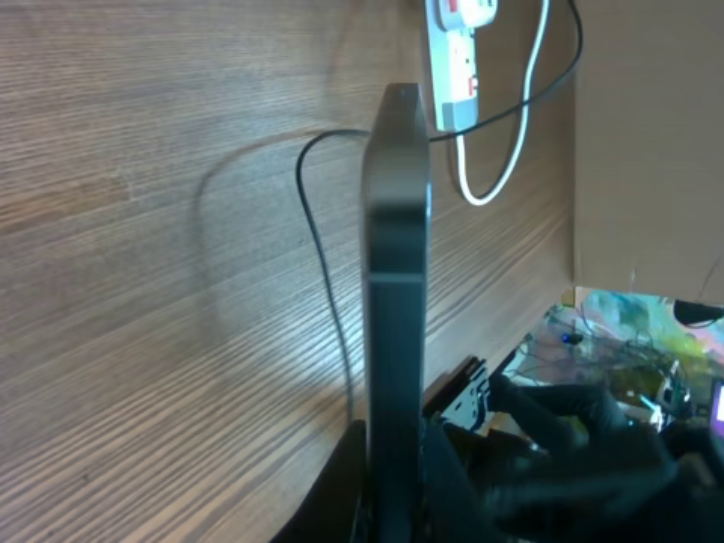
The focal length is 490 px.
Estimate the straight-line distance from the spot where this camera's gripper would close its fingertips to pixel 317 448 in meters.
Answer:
0.403

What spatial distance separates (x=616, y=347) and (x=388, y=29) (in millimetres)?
2200

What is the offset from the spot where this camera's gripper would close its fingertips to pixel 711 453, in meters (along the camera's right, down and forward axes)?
(0.114, 0.028, 0.063)

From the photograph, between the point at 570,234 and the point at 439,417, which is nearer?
the point at 439,417

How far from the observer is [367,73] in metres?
0.449

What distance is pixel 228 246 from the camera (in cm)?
37.0

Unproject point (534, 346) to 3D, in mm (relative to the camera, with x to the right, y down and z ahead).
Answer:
(841, 364, 2323)

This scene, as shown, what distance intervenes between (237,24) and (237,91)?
4.5 cm

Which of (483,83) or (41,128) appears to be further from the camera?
(483,83)

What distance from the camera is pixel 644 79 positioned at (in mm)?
725

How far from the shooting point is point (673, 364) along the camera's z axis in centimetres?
211.1

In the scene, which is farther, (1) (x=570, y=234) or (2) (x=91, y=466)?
(1) (x=570, y=234)

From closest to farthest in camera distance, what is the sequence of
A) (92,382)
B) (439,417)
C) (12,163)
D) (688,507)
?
(688,507), (12,163), (92,382), (439,417)

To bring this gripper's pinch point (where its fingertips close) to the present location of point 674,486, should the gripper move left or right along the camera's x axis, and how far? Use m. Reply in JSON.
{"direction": "right", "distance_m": 0.095}

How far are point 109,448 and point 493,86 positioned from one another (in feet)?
1.854

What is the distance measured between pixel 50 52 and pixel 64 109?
2.9 cm

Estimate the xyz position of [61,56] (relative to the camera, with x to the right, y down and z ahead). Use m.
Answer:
(-0.164, -0.118, 0.278)

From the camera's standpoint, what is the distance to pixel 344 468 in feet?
0.237

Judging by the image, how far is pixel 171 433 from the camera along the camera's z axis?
358mm

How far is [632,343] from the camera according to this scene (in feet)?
7.389

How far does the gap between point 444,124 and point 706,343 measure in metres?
2.234

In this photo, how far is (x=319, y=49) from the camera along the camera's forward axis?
1.329 feet

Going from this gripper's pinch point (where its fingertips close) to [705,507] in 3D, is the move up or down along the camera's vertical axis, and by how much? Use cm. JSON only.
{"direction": "down", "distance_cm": 3.8}

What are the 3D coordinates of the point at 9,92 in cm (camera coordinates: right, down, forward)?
(-18.2, -9.3, 26.4)

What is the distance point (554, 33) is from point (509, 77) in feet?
0.548

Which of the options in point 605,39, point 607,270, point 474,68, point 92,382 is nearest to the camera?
point 92,382

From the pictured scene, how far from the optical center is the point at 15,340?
0.922ft
